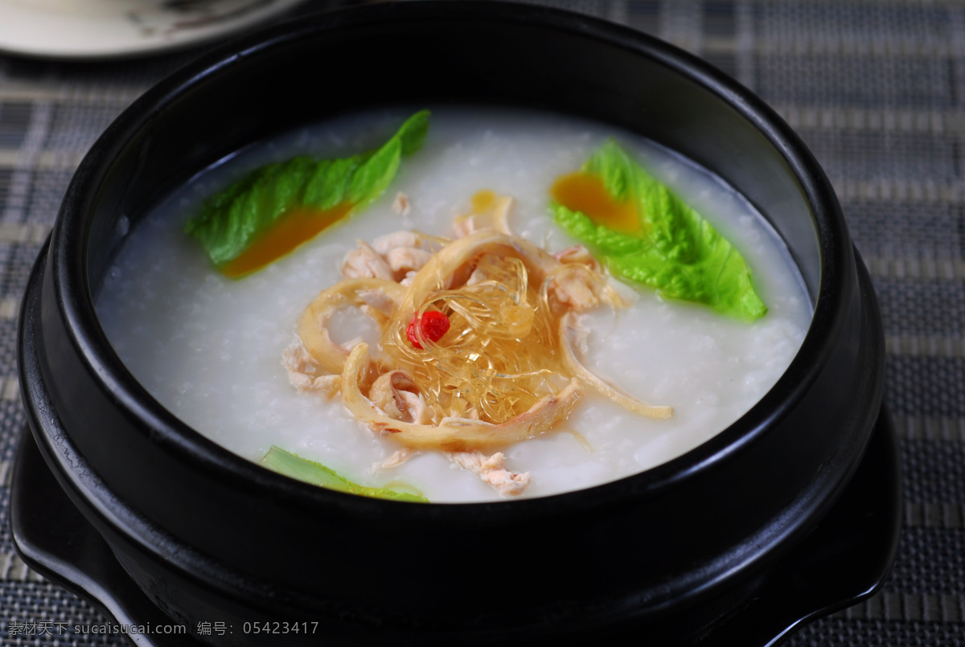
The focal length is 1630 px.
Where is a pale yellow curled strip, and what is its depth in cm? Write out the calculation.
Location: (455, 427)
Edge pixels: (346, 404), (564, 419)
Size in pixels = sqrt((564 - 346)**2 + (419 - 404)**2) = 219 px
Real size ~ 4.1 cm
Depth = focal length * real size / size in pixels = 1630 * 4.1 / 219 = 30.5 cm
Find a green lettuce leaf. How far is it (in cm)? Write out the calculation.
Location: (300, 189)
Edge pixels: (192, 235), (424, 139)
Size in pixels = sqrt((424 - 192)**2 + (235 - 139)**2) = 251 px
Real size ~ 5.5 cm
Depth = focal length * real size / size in pixels = 1630 * 5.5 / 251 = 35.7 cm
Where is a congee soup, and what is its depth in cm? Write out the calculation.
Location: (453, 304)
Edge pixels: (96, 304), (811, 309)
Size in pixels = sqrt((811 - 96)**2 + (309 - 304)**2) = 715 px
Real size ~ 14.6 cm
Depth = focal length * real size / size in pixels = 1630 * 14.6 / 715 = 33.3 cm
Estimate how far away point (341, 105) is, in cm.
37.7
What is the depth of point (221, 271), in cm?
34.1
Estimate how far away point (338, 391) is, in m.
0.32
